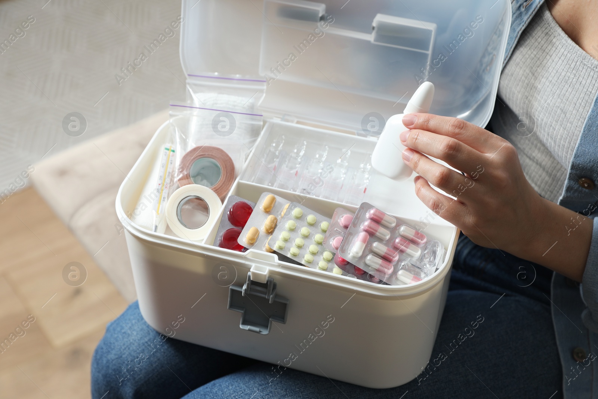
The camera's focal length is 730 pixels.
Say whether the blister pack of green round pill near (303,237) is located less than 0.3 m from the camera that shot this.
no

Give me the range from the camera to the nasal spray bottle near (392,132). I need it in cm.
It's about 61.0 cm away.

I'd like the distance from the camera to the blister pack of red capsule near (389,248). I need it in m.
I'd estimate 0.602 m.

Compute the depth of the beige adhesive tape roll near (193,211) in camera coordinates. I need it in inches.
Close to 25.4 in.

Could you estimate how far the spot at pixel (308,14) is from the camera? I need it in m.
Roughly 0.674 m from the viewpoint.

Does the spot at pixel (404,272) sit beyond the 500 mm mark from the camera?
yes

